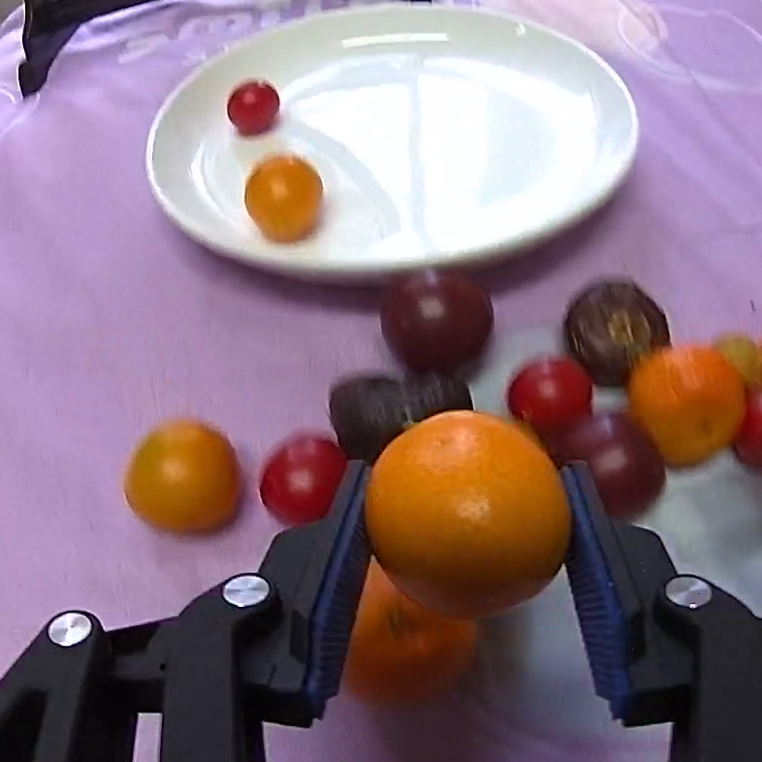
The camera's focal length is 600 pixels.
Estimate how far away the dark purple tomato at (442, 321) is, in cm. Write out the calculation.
Actual size ≈ 3.9 cm
Opposite edges: (381, 321), (492, 321)
Apparent size = 492 - 381 = 111 px
Distance from the camera = focal length × actual size / apparent size = 600 × 3.9 / 111 = 21.1 cm
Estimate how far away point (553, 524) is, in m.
0.098
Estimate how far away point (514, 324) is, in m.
0.243
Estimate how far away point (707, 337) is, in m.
0.244
